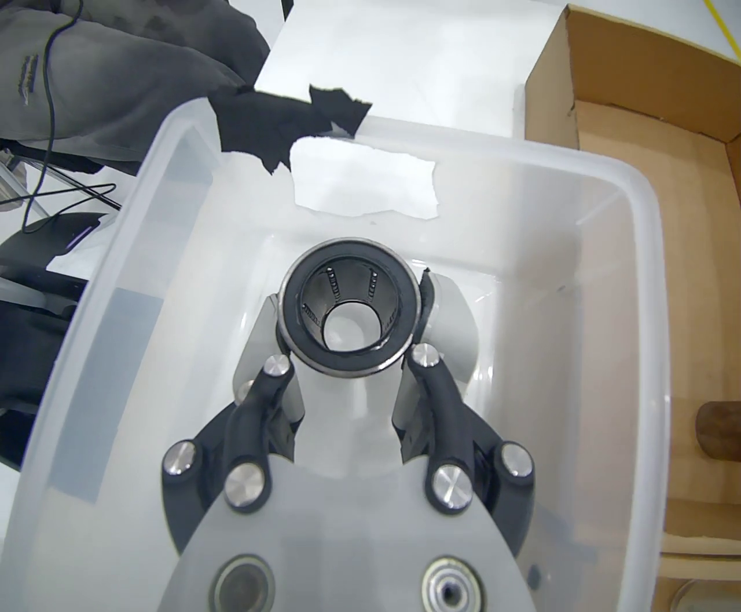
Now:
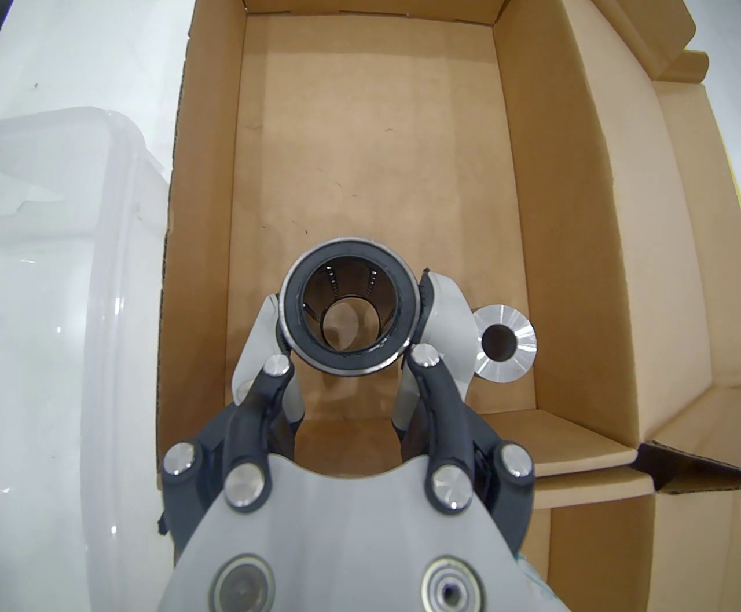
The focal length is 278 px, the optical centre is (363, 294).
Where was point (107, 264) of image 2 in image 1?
[646, 310]
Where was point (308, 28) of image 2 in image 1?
[583, 112]
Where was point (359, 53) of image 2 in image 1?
[627, 142]
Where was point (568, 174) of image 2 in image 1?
out of view
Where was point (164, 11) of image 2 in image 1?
[448, 67]
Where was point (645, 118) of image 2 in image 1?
out of view
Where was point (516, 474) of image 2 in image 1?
on the gripper
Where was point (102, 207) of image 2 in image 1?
[637, 256]
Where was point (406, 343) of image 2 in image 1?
on the gripper
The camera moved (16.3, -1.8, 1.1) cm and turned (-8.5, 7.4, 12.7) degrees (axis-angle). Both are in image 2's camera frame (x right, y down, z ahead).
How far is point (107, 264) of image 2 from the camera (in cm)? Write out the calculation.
In image 1: (646, 310)
Lens distortion: too large to triangulate
Depth ≈ 8.5 cm
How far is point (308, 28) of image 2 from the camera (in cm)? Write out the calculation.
In image 1: (583, 112)
Lens distortion: too large to triangulate
Depth ≈ 20.4 cm
